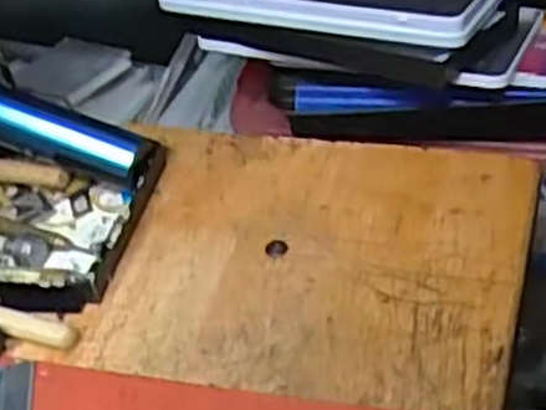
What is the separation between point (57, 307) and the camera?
0.414m

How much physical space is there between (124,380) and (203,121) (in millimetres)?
300

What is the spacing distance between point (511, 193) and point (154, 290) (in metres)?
0.175

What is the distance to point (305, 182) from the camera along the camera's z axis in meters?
0.455

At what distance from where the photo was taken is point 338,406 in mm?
350

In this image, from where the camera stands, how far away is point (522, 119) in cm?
46.7

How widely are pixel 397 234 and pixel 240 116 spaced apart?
18.3cm

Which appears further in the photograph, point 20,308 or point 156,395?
point 20,308

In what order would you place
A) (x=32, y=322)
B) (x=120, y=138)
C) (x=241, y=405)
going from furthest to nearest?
(x=120, y=138)
(x=32, y=322)
(x=241, y=405)

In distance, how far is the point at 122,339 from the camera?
402mm

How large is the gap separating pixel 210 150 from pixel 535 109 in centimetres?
17.4

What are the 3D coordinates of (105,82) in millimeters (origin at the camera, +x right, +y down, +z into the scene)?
(-121, -88, 660)

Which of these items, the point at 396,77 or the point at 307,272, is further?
the point at 396,77

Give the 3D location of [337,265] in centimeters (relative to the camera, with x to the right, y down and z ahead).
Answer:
(3.0, 2.8, 41.1)

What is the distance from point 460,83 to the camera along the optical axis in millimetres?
449

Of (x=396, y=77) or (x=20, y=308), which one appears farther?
(x=396, y=77)

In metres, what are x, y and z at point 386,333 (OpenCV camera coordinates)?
(0.048, 0.055, 0.377)

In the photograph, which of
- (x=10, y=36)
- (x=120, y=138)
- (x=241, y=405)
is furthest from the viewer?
(x=10, y=36)

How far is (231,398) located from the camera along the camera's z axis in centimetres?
36.4

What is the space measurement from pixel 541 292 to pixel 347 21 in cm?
25.7

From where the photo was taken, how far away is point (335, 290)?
40.0 centimetres

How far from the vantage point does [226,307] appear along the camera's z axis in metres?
0.403

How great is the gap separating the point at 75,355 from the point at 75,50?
1.136 feet
